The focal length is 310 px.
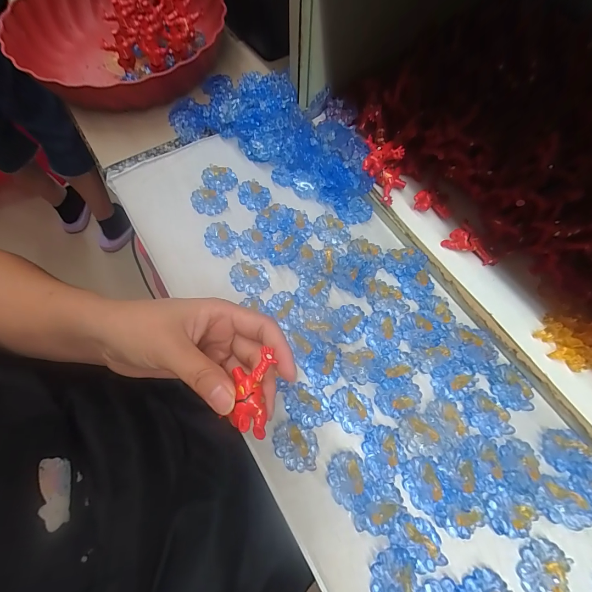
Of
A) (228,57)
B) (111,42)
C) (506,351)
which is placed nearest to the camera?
(506,351)

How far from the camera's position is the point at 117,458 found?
26.7 cm

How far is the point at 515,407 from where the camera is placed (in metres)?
0.253

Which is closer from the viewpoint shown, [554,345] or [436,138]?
[554,345]

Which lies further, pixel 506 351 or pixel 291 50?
pixel 291 50

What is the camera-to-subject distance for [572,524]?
21.9 centimetres

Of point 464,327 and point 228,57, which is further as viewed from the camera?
point 228,57

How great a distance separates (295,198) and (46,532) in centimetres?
32.4

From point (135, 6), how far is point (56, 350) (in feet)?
1.397

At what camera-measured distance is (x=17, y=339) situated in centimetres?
23.5

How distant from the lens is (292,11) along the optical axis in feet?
0.871

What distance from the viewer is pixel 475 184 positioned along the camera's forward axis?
28.6 centimetres

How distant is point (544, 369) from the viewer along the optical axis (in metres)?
0.250

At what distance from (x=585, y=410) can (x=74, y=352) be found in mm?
378

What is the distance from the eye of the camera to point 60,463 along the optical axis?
218 millimetres

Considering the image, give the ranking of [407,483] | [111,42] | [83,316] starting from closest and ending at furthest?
[83,316] < [407,483] < [111,42]

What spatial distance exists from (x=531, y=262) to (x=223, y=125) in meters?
0.335

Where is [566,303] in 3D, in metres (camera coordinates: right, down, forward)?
(0.225, 0.006, 0.261)

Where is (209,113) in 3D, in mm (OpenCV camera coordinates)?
(-95, -201, 347)

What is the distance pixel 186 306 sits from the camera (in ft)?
0.657

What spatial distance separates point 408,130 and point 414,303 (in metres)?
0.165

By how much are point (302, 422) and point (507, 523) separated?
0.160 metres

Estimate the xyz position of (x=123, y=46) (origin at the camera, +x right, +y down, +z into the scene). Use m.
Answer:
(-0.191, -0.276, 0.347)
